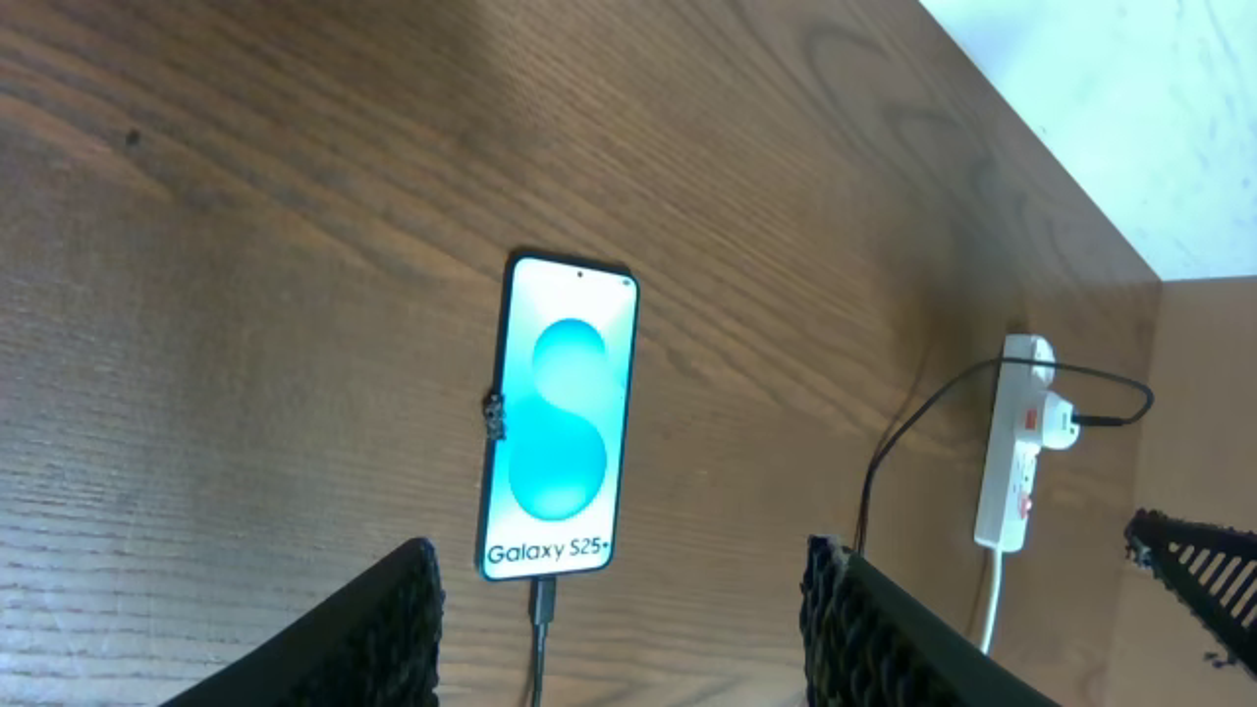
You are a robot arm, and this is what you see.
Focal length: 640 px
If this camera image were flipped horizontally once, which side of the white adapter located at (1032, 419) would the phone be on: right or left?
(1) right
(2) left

1

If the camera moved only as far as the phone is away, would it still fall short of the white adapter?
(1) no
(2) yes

2

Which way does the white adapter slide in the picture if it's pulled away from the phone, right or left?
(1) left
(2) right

2

